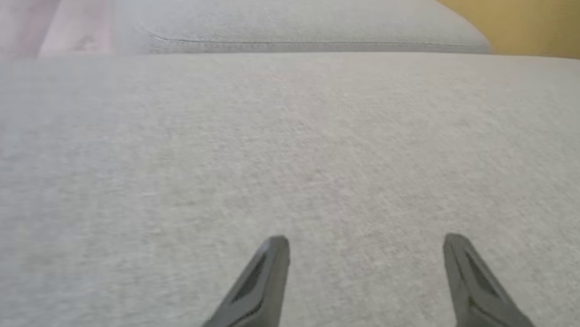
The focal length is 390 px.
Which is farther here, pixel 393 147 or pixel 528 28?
pixel 528 28

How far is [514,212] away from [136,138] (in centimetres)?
17.9

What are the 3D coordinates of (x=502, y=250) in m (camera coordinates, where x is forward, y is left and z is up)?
(0.144, -0.086, -0.035)

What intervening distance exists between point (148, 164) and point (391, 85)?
0.564 ft

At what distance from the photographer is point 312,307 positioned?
123mm

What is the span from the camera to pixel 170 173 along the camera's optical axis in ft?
0.581

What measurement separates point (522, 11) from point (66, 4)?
1668 mm

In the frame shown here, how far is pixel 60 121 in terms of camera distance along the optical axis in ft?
0.696

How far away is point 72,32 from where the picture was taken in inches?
57.49

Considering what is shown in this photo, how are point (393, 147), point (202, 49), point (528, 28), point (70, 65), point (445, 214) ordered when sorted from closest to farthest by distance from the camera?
1. point (445, 214)
2. point (393, 147)
3. point (70, 65)
4. point (202, 49)
5. point (528, 28)

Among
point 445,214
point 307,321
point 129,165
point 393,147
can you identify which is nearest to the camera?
point 307,321

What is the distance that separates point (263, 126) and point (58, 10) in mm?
1724

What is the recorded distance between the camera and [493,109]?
0.830 ft

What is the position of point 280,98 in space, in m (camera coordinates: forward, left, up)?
(0.246, 0.005, 0.038)

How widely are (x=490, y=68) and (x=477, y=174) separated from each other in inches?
8.05

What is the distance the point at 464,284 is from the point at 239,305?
4.9cm

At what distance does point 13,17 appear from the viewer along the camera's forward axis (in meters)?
1.542

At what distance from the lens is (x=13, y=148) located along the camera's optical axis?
0.626ft

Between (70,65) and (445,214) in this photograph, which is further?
(70,65)

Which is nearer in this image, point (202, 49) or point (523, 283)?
point (523, 283)

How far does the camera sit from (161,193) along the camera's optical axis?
0.166m

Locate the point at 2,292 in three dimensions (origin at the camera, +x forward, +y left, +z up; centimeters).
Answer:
(12.7, 8.6, -3.9)

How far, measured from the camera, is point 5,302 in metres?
0.124
